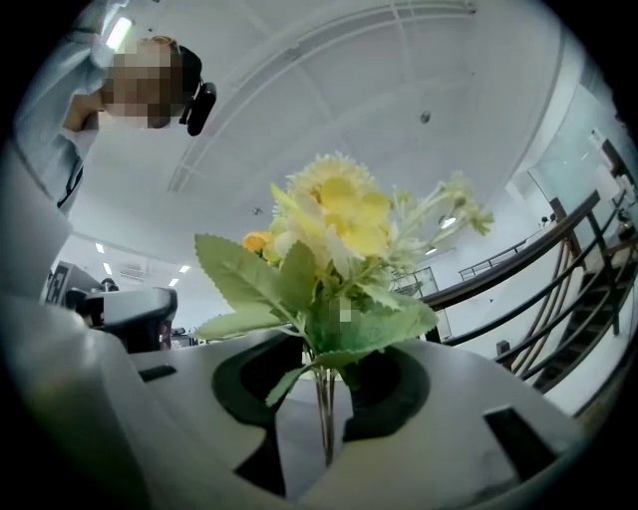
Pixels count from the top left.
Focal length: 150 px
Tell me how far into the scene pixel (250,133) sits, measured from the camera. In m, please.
It's roughly 1.845 m from the lens.
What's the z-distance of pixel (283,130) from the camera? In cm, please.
Approximately 195.3 cm.
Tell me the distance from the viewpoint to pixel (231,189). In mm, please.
Roughly 2648 mm.
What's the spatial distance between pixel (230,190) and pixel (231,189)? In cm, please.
Around 3.6 cm, point to point.
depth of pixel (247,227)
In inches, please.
Its depth is about 141.5 in.
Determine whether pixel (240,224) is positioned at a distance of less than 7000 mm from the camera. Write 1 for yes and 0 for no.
1
